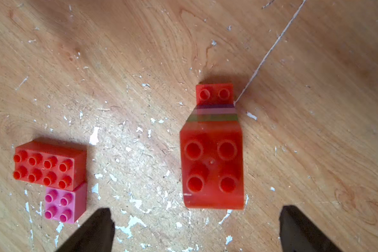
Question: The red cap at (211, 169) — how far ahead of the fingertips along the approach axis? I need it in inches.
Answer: 0.7

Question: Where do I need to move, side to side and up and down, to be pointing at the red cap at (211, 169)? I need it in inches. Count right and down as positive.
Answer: 0.3, -0.4

